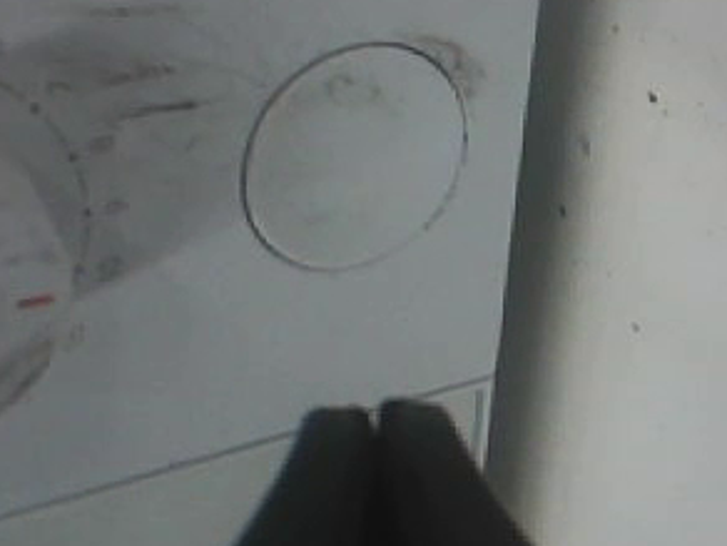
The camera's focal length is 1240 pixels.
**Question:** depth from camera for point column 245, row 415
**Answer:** roughly 0.19 meters

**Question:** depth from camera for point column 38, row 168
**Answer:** roughly 0.15 meters

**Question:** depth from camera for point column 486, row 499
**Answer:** roughly 0.10 meters

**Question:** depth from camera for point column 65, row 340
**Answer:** roughly 0.17 meters

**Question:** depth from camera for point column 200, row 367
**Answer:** roughly 0.18 meters

